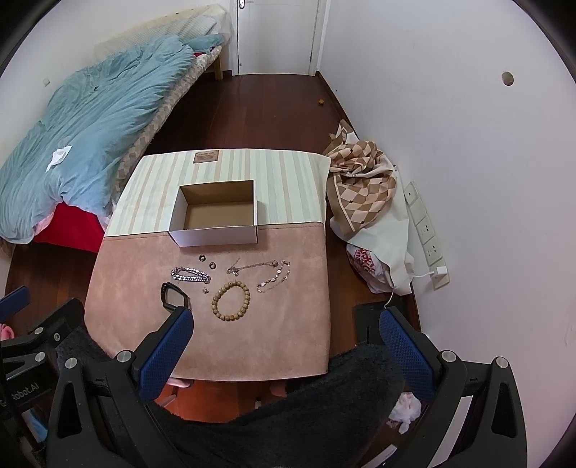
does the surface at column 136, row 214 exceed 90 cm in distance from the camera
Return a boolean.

False

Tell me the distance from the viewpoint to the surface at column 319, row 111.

155.9 cm

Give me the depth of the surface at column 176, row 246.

45.5 cm

